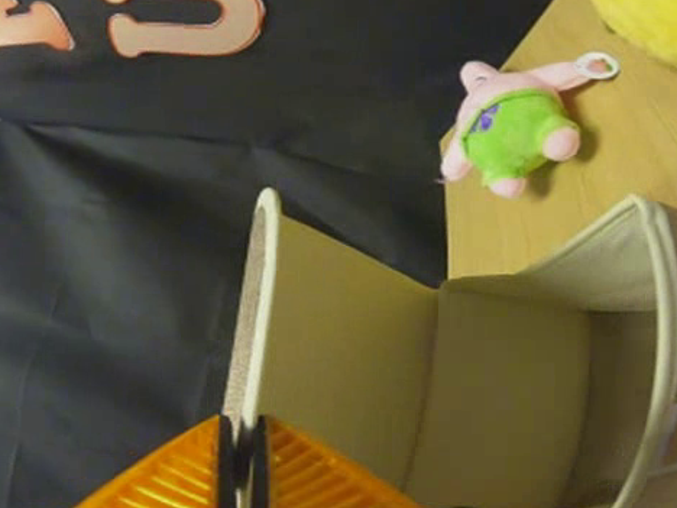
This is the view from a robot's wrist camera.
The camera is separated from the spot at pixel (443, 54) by 75.9 centimetres.
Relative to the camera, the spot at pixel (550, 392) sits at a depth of 29.5 centimetres.
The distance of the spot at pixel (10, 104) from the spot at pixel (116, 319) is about 69.1 centimetres.
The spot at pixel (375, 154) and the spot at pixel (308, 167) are 16.2 centimetres apart.
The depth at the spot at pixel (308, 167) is 109.8 centimetres.
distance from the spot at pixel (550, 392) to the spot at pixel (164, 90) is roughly 92.8 centimetres
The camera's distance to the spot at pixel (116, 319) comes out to 85.9 centimetres.
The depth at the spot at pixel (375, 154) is 105.7 centimetres.
